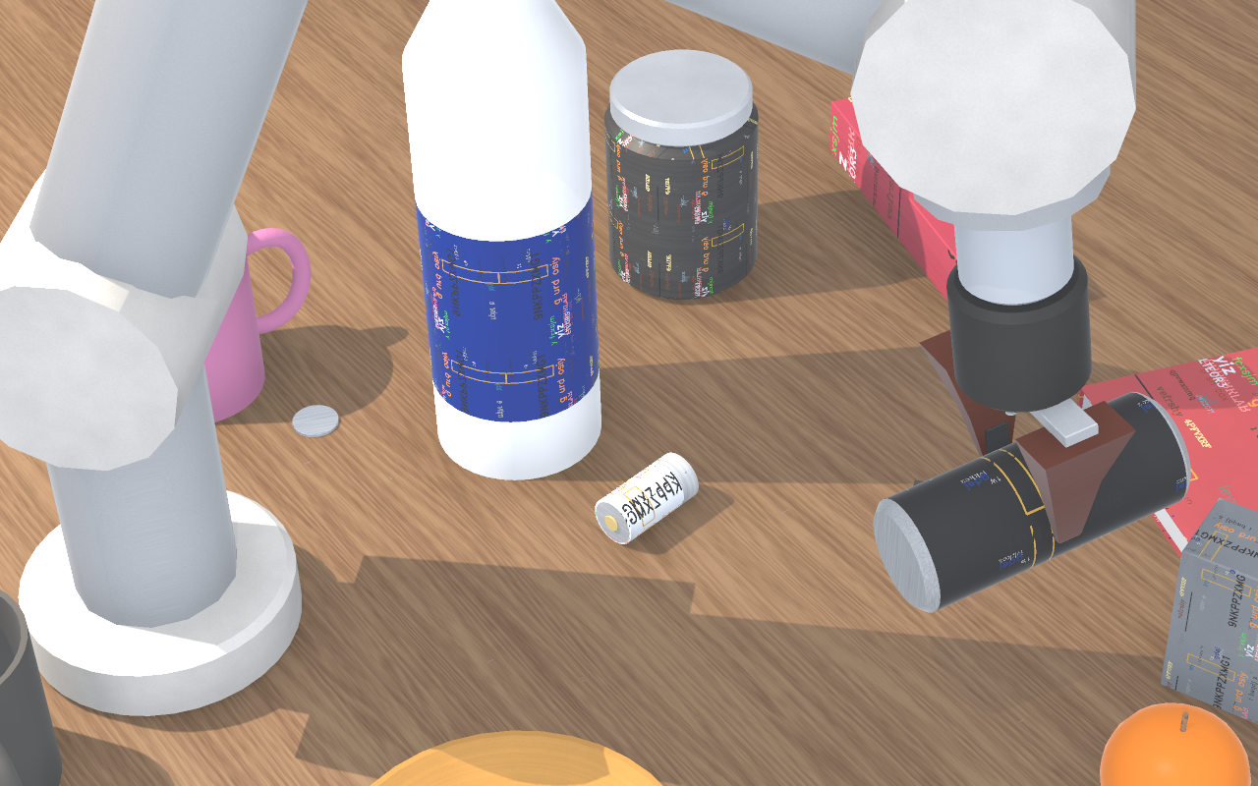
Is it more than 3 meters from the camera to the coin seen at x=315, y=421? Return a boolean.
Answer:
False
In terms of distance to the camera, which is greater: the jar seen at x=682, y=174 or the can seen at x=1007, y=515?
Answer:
Out of the jar seen at x=682, y=174 and the can seen at x=1007, y=515, the one further from the camera is the jar.
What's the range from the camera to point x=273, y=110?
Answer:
Looking through the camera, point x=273, y=110 is about 1.58 meters away.
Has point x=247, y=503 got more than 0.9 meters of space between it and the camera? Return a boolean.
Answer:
True
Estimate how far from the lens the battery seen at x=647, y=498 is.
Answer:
The z-distance from the camera to the battery seen at x=647, y=498 is 1.25 meters.
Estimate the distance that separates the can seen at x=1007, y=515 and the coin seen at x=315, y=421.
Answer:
Between the can seen at x=1007, y=515 and the coin seen at x=315, y=421, the distance is 0.43 meters.
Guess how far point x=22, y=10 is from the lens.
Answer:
The estimated depth of point x=22, y=10 from the camera is 1.68 meters.
